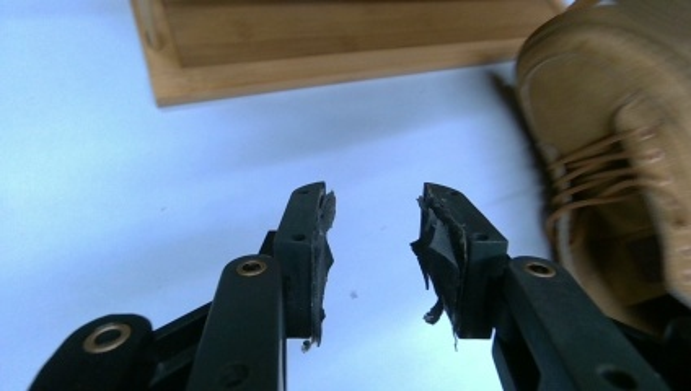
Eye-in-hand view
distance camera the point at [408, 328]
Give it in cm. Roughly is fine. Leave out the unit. 23
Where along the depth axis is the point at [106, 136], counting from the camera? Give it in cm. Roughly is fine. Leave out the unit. 21
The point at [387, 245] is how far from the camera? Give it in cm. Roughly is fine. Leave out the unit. 25
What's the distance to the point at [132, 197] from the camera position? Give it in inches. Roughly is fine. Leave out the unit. 8
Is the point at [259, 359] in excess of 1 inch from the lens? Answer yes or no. yes
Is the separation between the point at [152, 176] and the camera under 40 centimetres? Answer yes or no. yes
